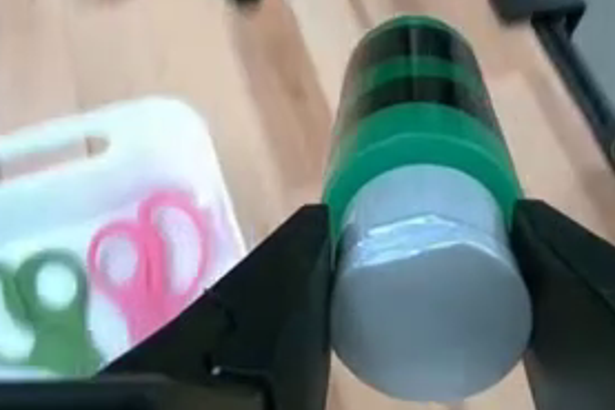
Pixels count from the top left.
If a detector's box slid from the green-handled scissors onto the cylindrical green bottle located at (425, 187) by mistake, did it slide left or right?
right
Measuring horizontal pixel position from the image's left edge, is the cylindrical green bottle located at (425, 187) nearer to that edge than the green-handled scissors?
no
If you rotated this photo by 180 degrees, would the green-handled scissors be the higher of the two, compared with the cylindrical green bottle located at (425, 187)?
yes
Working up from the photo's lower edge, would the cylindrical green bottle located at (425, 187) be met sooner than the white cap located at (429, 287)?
no
